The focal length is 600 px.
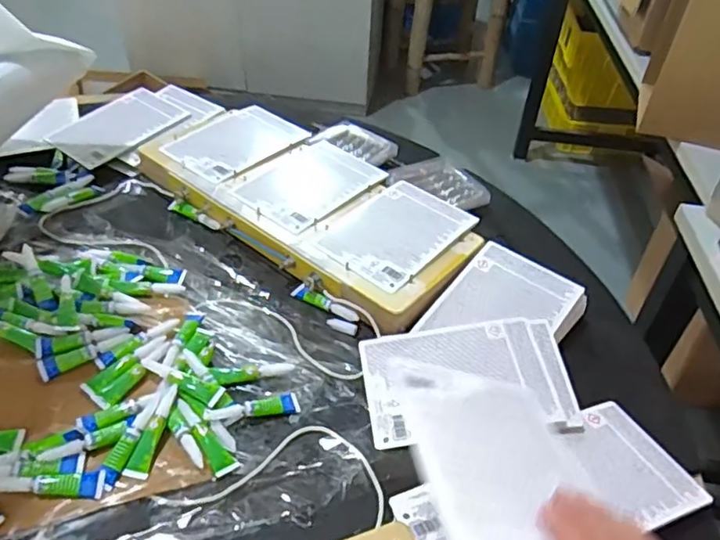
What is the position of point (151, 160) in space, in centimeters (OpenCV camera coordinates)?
(-26.6, -13.9, 76.6)

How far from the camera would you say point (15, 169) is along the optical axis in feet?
2.542

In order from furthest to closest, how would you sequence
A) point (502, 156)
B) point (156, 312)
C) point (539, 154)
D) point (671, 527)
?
1. point (539, 154)
2. point (502, 156)
3. point (156, 312)
4. point (671, 527)

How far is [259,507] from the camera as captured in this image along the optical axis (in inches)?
18.55

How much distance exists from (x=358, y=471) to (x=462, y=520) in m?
0.217

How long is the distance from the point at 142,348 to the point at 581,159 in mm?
2251

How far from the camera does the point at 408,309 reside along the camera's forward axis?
595mm

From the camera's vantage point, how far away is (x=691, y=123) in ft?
3.081

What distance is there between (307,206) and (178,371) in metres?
0.250

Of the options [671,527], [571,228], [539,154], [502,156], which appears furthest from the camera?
[539,154]

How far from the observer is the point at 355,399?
0.554m

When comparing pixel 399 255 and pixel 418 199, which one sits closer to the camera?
pixel 399 255

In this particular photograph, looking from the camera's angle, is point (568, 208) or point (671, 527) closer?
point (671, 527)

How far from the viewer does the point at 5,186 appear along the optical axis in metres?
0.754

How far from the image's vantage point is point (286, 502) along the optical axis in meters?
0.478

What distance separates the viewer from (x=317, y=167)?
2.488 feet

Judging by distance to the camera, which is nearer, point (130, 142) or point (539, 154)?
point (130, 142)

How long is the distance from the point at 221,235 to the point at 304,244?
0.117 m

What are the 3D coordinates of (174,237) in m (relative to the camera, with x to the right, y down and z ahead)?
(-0.217, -0.038, 0.702)

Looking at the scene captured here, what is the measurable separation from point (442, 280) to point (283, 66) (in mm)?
2064

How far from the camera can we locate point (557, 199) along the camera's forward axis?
2142 millimetres

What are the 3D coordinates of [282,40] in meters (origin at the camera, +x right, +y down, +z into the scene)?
(-0.309, -0.912, 2.384)

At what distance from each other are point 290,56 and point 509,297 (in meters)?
2.064
